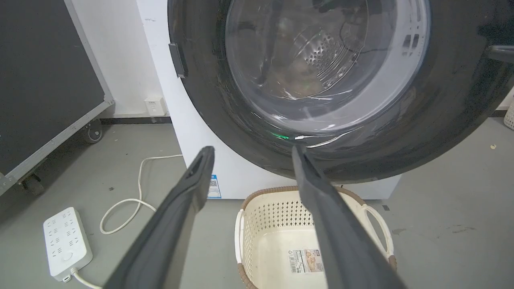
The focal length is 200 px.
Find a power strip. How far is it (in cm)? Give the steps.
Location: (68, 250)
Edges: (46, 251), (86, 238)
Span in the image = √((86 − 46)² + (251 − 238)²) = 42 px
Real span ≈ 11.8 cm
Depth = focal length × real span / span in the image = 200 × 11.8 / 42 = 56.2 cm
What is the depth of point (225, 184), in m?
0.59
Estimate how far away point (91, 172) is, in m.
0.84
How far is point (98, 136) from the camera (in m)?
1.04
